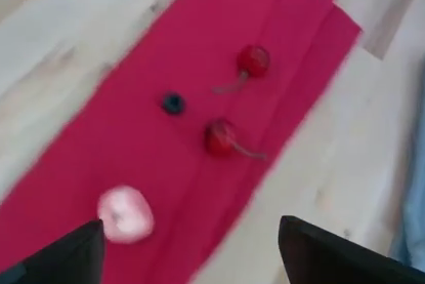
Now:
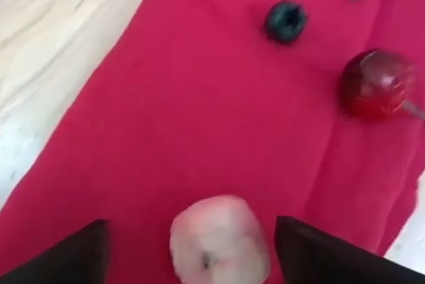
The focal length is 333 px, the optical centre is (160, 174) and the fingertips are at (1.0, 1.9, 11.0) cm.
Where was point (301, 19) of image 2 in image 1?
[181, 102]
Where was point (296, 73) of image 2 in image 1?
[180, 130]
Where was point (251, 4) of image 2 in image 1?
[156, 94]
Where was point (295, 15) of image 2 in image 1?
[177, 100]
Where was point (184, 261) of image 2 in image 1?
[105, 219]
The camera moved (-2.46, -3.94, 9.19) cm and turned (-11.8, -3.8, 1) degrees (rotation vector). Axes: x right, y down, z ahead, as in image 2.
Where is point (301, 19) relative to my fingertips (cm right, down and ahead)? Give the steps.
Match in image 1: (181, 102)
Lens distortion: small
With the camera's turn undone = (181, 102) rotated by (11.8, 3.8, -1) degrees = (204, 24)
Disparity in x = 204 - 301 = -97 px
Pixels from centre = 204 - 160 = 44 px
Depth = (focal length × move right - pixels from centre × move ahead) / disparity = (333 × (-2.46) - 44 × 9.19) / (-97) = (-819.18 - 404.36) / (-97) = -1223.54 / (-97) = 12.6 cm
Right of the camera = (x - centre x) × depth / focal length = (301 - 160) × 12.6 / 333 = 5.3 cm
Down from the camera = (y - centre y) × depth / focal length = (19 - 174) × 12.6 / 333 = -5.9 cm
From the fingertips = (right, down, depth) - fingertips = (5.3, -5.9, 12.6) - (1.0, 1.9, 11.0) = (4.3, -7.8, 1.6) cm
Between the fingers? no
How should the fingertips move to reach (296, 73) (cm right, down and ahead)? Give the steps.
Match in image 1: (180, 130)
Lens distortion: small
With the camera's turn undone = (180, 130) rotated by (11.8, 3.8, -1) degrees = (203, 56)
Disparity in x = 203 - 296 = -93 px
Pixels from centre = 203 - 160 = 43 px
Depth = (focal length × move right - pixels from centre × move ahead) / disparity = (333 × (-2.46) - 43 × 9.19) / (-93) = (-819.18 - 395.17) / (-93) = -1214.35 / (-93) = 13.1 cm
Right of the camera = (x - centre x) × depth / focal length = (296 - 160) × 13.1 / 333 = 5.4 cm
Down from the camera = (y - centre y) × depth / focal length = (73 - 174) × 13.1 / 333 = -4.0 cm
From the fingertips = (right, down, depth) - fingertips = (5.4, -4.0, 13.1) - (1.0, 1.9, 11.0) = (4.4, -5.9, 2.1) cm
Between the fingers? no
